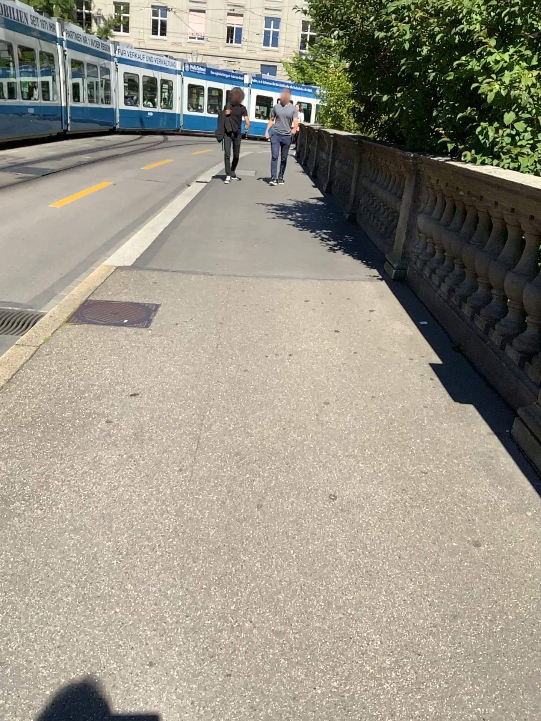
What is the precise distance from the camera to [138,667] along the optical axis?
1.52 m

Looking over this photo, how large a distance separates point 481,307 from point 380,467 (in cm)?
159

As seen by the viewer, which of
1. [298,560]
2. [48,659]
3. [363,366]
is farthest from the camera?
[363,366]

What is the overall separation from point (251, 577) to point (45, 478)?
0.91 meters

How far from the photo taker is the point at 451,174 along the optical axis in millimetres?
4035

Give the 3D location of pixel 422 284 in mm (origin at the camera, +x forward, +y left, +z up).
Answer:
(4691, -1179, 578)

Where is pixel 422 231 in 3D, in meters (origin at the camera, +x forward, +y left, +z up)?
(4.80, -1.21, 1.02)

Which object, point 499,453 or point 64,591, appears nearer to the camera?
point 64,591

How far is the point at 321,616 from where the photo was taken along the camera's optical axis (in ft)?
5.61

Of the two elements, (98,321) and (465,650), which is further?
(98,321)

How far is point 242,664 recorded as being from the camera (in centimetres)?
155

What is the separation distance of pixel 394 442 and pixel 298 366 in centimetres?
87

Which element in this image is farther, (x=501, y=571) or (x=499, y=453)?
(x=499, y=453)

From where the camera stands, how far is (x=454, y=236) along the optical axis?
4.23m

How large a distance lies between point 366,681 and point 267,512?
726 millimetres

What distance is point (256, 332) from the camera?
3.78 meters

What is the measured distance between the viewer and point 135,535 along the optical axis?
78.3 inches

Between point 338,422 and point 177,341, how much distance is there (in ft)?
4.12

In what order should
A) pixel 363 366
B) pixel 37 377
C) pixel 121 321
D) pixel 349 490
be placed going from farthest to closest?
1. pixel 121 321
2. pixel 363 366
3. pixel 37 377
4. pixel 349 490

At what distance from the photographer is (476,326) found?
3.61 m

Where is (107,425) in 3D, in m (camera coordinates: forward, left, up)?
(2.64, 0.72, -0.29)

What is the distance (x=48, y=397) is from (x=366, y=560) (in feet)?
5.61

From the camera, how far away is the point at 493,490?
7.72ft
